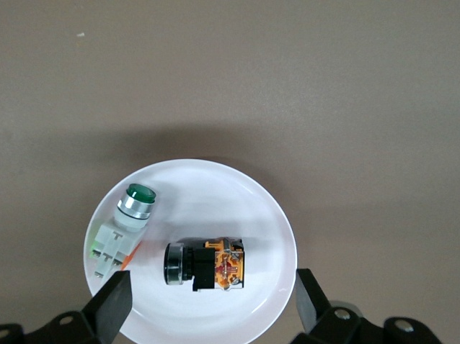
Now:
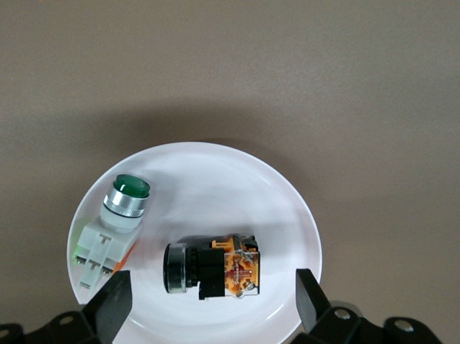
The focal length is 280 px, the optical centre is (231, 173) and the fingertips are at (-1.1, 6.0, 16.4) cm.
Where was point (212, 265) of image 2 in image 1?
[204, 261]
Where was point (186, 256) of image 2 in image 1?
[183, 254]
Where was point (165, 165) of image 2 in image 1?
[169, 177]
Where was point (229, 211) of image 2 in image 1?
[221, 218]
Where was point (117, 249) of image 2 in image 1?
[127, 244]
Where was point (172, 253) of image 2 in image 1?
[172, 251]
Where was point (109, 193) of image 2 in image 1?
[122, 198]
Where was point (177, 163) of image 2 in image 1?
[179, 175]
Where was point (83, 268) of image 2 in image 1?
[98, 260]
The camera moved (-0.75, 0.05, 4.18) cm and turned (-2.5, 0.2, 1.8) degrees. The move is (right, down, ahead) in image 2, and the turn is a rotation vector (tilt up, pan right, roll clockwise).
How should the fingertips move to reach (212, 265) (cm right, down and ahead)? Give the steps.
Same point in image 1: (204, 261)
Lens distortion: small
Corrected for the turn = (204, 261) rotated by (2.5, -0.2, -1.8) degrees = (206, 249)
Disparity in y = 249 - 265 = -16 px
Pixels from centre = 249 - 173 = 76 px
Depth = (focal length · move down - pixels from centre · move ahead) / disparity = (280 · 0.05 - 76 · 4.18) / (-16) = (14 - 317.68) / (-16) = -303.68 / (-16) = 19.0 cm
Right of the camera = (x - centre x) · depth / focal length = (212 - 231) · 19.0 / 280 = -1.3 cm
Down from the camera = (y - centre y) · depth / focal length = (265 - 173) · 19.0 / 280 = 6.2 cm
From the fingertips = (right, down, depth) - fingertips = (-1.3, 6.2, 19.0) - (-1.1, 6.0, 16.4) = (-0.2, 0.2, 2.6) cm
Is that point where the fingertips would close? no
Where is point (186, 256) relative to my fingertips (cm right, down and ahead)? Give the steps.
Same point in image 1: (183, 254)
Lens distortion: small
Corrected for the turn = (183, 254) rotated by (2.5, -0.2, -1.8) degrees = (185, 242)
Disparity in y = 242 - 256 = -14 px
Pixels from centre = 242 - 173 = 69 px
Depth = (focal length · move down - pixels from centre · move ahead) / disparity = (280 · 0.05 - 69 · 4.18) / (-14) = (14 - 288.42) / (-14) = -274.42 / (-14) = 19.6 cm
Right of the camera = (x - centre x) · depth / focal length = (186 - 231) · 19.6 / 280 = -3.2 cm
Down from the camera = (y - centre y) · depth / focal length = (256 - 173) · 19.6 / 280 = 5.8 cm
From the fingertips = (right, down, depth) - fingertips = (-3.2, 5.8, 19.6) - (-1.1, 6.0, 16.4) = (-2.1, -0.2, 3.2) cm
Is that point where the fingertips would close? no
